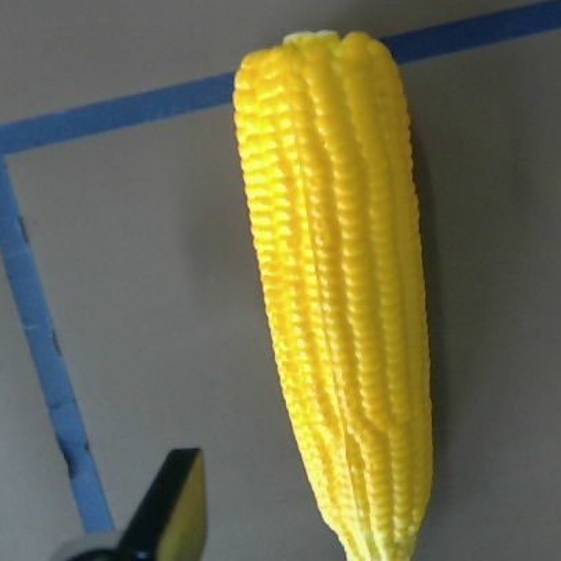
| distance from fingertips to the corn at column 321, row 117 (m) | 0.094 |
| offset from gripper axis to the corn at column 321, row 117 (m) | 0.019 to the left, 0.087 up |
